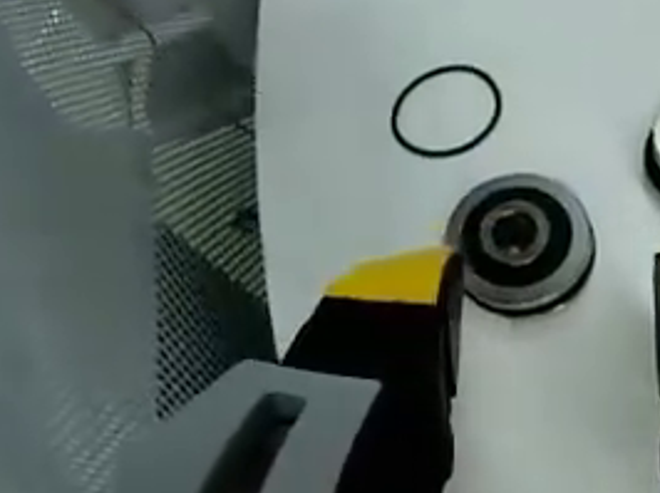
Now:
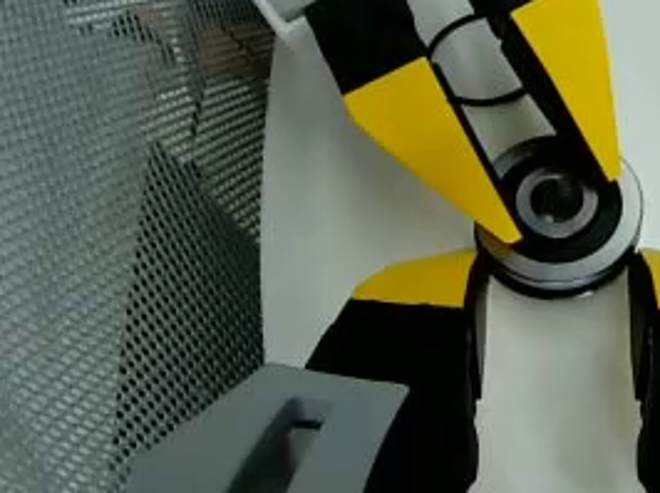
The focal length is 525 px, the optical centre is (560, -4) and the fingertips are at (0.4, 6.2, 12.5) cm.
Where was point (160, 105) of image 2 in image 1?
[160, 185]
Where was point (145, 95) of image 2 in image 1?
[144, 177]
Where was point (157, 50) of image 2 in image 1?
[149, 133]
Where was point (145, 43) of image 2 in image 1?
[137, 128]
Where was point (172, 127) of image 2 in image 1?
[174, 205]
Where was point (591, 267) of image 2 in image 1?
[553, 286]
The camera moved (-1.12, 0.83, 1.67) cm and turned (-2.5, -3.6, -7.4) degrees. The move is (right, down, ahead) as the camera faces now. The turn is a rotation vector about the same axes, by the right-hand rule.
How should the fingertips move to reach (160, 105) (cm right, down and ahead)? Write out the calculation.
In image 1: (160, 185)
Lens distortion: too large to triangulate
Depth by eye ≈ 15.2 cm
Right of the camera ≈ -15.0 cm
Down from the camera ≈ 4.1 cm
Offset = (right, down, depth) - fingertips = (-15.0, 4.1, 15.2) - (0.4, 6.2, 12.5) = (-15.4, -2.1, 2.7) cm
Between the fingers? no
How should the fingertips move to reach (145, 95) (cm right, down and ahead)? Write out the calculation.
In image 1: (144, 177)
Lens distortion: too large to triangulate
Depth by eye ≈ 14.8 cm
Right of the camera ≈ -15.4 cm
Down from the camera ≈ 3.7 cm
Offset = (right, down, depth) - fingertips = (-15.4, 3.7, 14.8) - (0.4, 6.2, 12.5) = (-15.8, -2.5, 2.3) cm
Between the fingers? no
